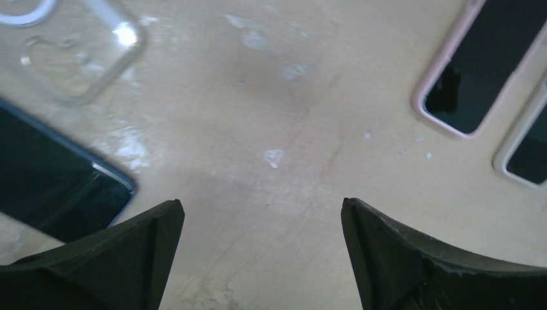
In this picture, how far from the camera is pixel [276, 268]? Answer: approx. 27.2 centimetres
What depth does the camera see pixel [78, 178] at? Answer: approx. 20.0 centimetres
What's the depth of pixel [436, 153] in this frame? Answer: approx. 26.5 centimetres
Depth of pixel [333, 123] from the viewer? Answer: approx. 23.4 centimetres
Is pixel [444, 50] further back in the scene than pixel [329, 272]? Answer: nope
I'd like the distance from the camera to pixel [497, 222]. Answer: approx. 31.3 centimetres
How much distance lies between pixel [329, 272] and pixel [276, 268], point to point? Answer: approx. 5.9 centimetres
